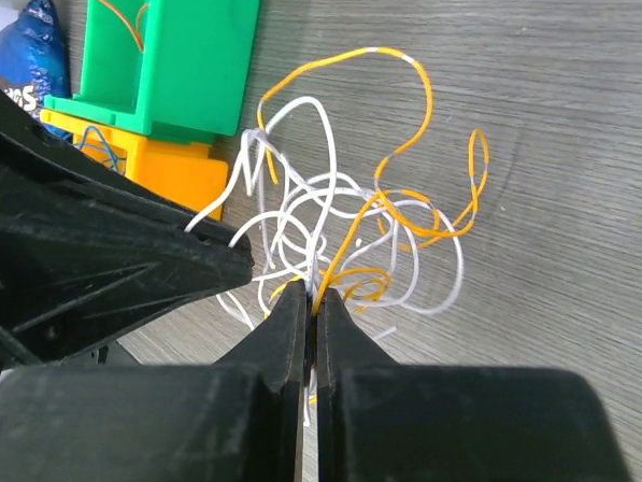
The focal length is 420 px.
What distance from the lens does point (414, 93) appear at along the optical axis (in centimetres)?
22.4

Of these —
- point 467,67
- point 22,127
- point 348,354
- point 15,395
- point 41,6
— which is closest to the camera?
point 15,395

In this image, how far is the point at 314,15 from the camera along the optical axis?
0.261 meters

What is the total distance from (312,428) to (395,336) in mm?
122

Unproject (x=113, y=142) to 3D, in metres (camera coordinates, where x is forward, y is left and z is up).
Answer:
(0.255, 0.126, 0.060)

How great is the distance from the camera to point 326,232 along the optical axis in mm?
260

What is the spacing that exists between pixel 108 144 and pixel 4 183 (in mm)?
160

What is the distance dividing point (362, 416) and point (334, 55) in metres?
0.253

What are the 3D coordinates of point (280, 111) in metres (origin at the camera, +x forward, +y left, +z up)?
(0.279, 0.027, 0.086)

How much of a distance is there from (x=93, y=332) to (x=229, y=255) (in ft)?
0.184

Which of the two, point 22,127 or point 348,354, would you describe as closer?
point 348,354

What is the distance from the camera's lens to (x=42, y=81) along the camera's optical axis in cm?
44.3

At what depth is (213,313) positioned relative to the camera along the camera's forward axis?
12.88 inches

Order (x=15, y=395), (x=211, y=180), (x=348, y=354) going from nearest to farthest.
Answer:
(x=15, y=395)
(x=348, y=354)
(x=211, y=180)

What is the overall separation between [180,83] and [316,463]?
0.252 meters

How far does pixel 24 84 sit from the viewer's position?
451mm

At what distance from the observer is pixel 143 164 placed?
24.7cm

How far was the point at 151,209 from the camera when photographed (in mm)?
145

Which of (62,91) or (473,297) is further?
(62,91)

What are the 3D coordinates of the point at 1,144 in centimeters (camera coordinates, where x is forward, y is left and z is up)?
(11.8, 9.0, 2.7)

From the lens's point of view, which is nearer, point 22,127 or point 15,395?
point 15,395

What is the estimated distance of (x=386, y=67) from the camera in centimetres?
23.3

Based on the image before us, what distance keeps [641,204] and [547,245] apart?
38 millimetres
